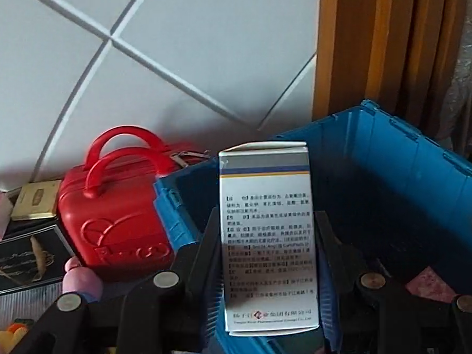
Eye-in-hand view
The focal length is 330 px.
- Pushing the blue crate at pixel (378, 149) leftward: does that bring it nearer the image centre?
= yes
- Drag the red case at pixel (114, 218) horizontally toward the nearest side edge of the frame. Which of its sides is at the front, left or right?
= left
